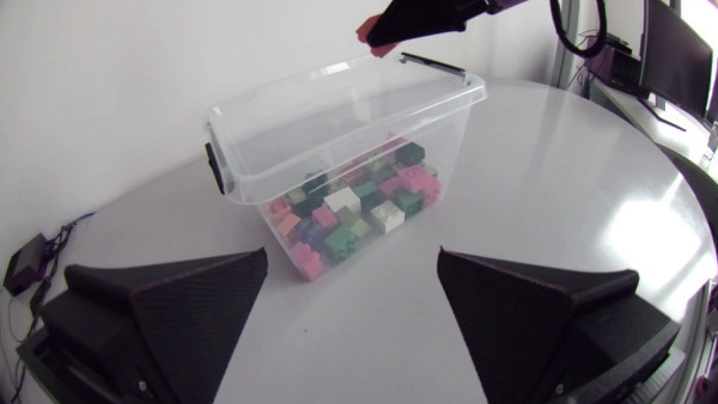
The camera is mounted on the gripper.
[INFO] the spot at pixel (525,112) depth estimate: 22 in
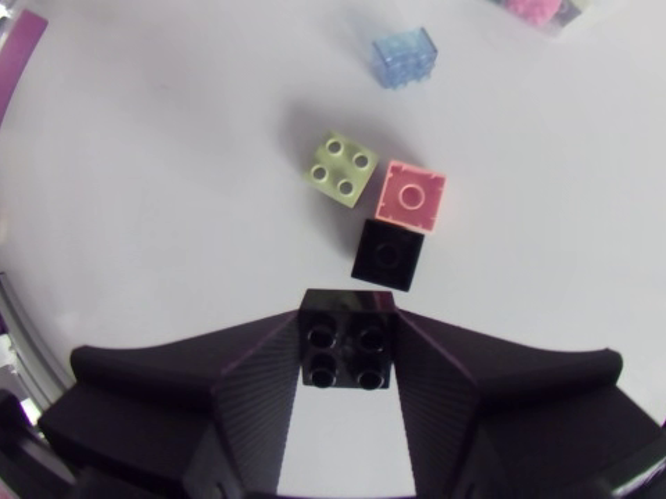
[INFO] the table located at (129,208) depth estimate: 8 in
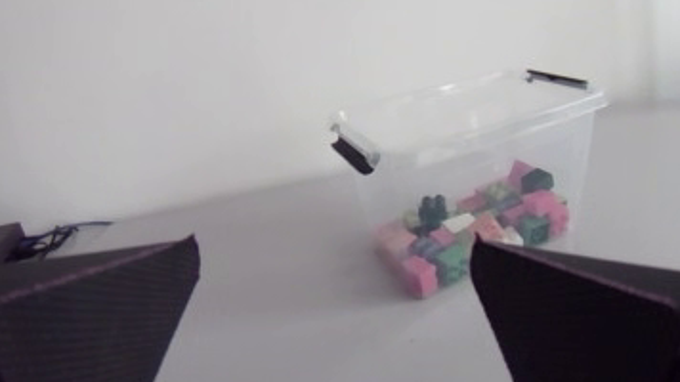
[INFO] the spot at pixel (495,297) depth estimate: 4 in
